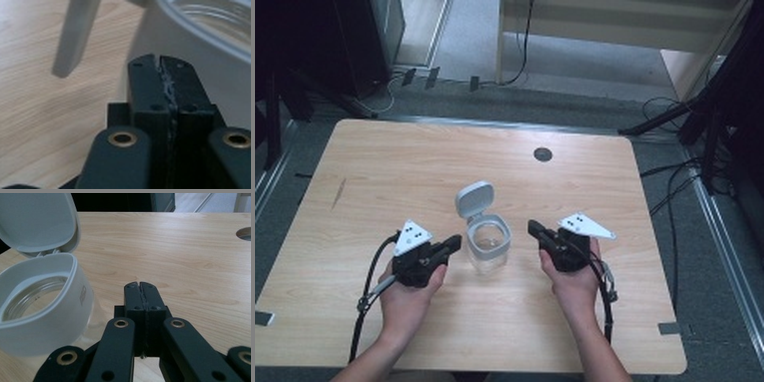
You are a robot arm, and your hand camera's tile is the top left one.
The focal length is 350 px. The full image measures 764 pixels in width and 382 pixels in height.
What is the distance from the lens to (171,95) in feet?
0.285

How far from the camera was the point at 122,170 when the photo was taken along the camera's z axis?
65 millimetres

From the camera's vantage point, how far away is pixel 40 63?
22.4cm

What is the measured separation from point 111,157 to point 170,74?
3.6cm

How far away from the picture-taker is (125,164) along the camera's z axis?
6.6 cm

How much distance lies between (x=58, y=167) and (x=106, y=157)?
0.118 m

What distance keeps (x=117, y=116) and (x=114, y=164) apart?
0.089 ft

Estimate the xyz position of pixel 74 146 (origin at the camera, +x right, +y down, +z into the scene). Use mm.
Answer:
(-28, 28, 190)

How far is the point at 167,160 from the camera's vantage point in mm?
82

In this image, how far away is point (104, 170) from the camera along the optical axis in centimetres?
6.5

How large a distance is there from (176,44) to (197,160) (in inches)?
1.53

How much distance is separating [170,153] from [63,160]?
111mm

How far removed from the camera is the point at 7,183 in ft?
0.550

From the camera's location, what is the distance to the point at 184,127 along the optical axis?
0.080 metres

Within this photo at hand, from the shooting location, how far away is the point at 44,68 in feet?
0.728

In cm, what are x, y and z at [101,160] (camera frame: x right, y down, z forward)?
(-0.5, 1.3, 6.7)

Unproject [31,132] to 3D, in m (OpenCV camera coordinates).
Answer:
(-0.051, 0.020, 0.189)

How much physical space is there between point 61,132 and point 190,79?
0.382ft
